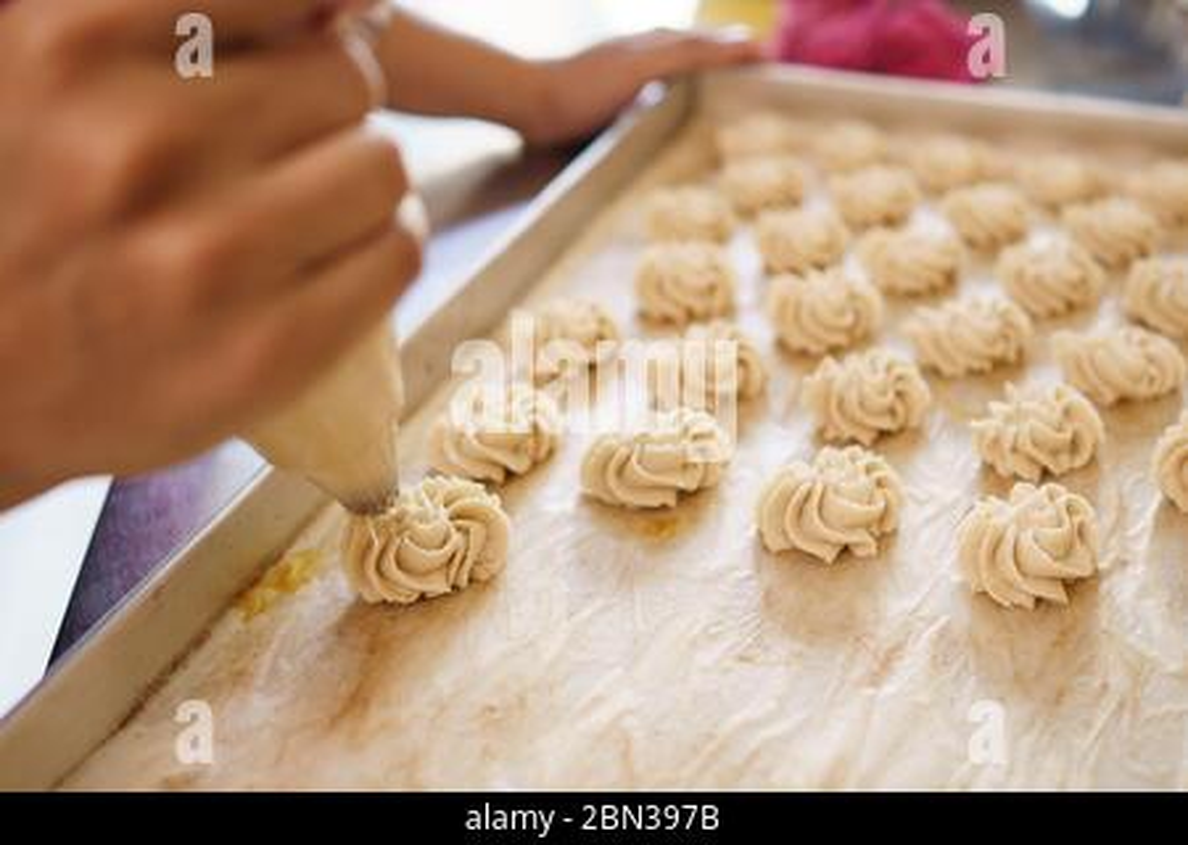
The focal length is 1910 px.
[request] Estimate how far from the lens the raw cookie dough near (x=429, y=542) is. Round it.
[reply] Approximately 0.49 metres
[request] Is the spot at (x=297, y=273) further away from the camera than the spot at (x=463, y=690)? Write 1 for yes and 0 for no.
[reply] 0
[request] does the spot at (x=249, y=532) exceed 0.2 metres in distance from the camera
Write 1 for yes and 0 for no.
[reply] 1
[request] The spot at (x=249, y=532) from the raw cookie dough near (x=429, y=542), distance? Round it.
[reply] Approximately 0.05 metres
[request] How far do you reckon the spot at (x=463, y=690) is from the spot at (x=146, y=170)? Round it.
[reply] Approximately 0.17 metres
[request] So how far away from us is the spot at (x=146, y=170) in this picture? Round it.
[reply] Approximately 0.35 metres
